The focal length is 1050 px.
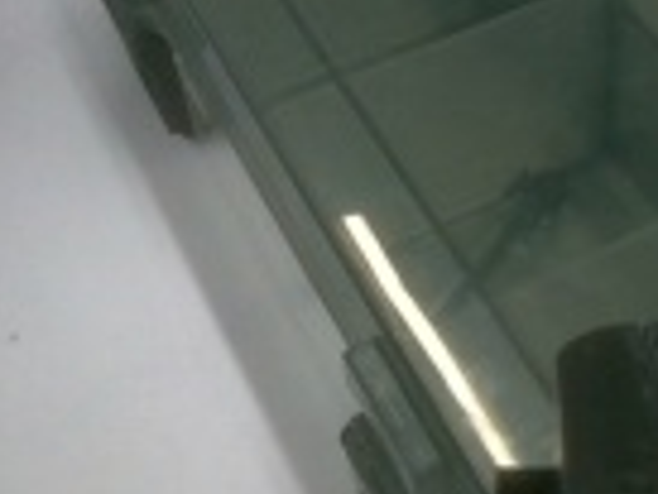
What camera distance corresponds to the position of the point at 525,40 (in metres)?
0.174

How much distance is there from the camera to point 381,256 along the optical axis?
0.473 feet

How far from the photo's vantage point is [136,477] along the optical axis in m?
0.180

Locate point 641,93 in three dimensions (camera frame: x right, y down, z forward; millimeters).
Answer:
(54, -27, 177)

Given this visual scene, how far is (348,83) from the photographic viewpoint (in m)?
0.171

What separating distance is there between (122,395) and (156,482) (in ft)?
0.061

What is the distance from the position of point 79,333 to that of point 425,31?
3.72 inches

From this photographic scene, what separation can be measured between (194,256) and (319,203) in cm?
6.0

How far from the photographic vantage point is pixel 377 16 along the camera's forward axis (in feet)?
0.732

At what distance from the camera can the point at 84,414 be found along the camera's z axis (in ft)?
0.622

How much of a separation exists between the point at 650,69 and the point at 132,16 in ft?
0.313

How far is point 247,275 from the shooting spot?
0.664 ft

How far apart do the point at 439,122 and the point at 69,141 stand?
0.286 ft

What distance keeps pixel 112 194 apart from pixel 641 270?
0.122m

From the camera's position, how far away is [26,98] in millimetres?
242

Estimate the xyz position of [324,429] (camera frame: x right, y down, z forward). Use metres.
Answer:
(0.000, 0.031, 0.179)

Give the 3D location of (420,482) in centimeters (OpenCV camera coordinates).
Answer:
(1.1, 2.9, 12.6)

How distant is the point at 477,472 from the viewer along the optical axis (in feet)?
0.334
